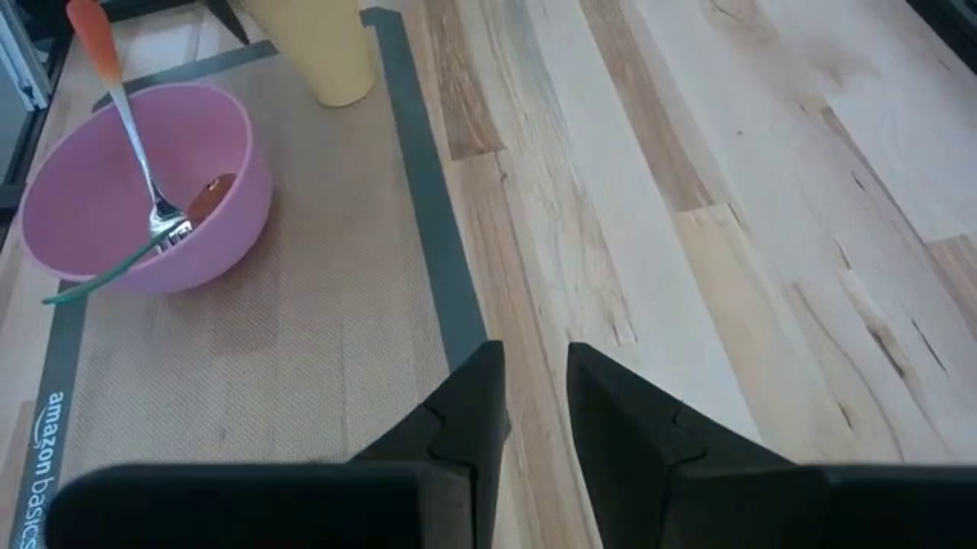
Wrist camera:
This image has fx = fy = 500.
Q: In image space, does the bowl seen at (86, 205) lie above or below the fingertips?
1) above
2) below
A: 1)
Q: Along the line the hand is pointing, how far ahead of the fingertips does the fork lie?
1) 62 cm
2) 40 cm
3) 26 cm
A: 3)
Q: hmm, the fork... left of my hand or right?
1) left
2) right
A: 1)
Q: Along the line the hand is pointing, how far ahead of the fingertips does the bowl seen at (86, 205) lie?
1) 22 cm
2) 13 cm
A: 1)
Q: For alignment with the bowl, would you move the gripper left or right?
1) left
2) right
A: 1)
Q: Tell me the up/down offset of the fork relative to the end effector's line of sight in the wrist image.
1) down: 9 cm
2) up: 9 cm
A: 2)
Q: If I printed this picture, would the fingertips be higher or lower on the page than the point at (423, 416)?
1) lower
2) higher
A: 2)
